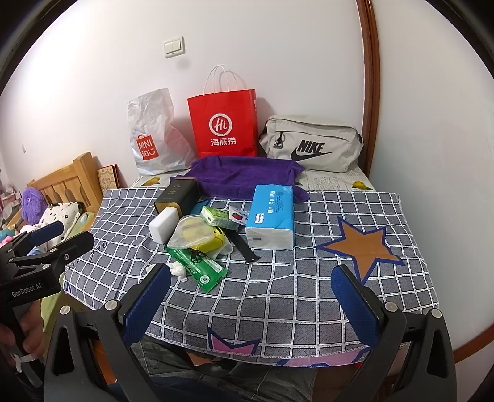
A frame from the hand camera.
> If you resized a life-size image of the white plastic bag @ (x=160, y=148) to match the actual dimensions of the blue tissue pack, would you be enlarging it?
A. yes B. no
B
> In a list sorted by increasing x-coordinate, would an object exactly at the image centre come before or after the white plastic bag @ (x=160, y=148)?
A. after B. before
A
